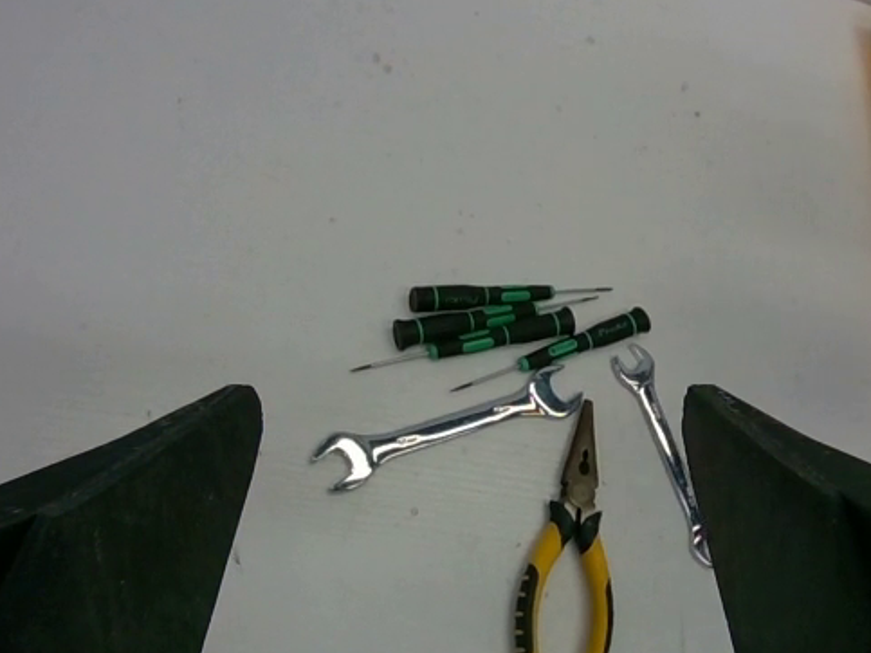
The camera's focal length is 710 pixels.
> A tool is carried from the wrench near (x=366, y=451) straight over to the pliers near (x=574, y=518). Does it head right or left in the picture?
Right.
> Would pushing the wrench near (x=366, y=451) to the right, as seen from the camera, move it toward the pliers near (x=574, y=518)?
Yes.
> With scissors working down from the picture's top, which of the pliers near (x=574, y=518) or the green screwdriver near (x=633, y=321) do they reach first?
The green screwdriver.
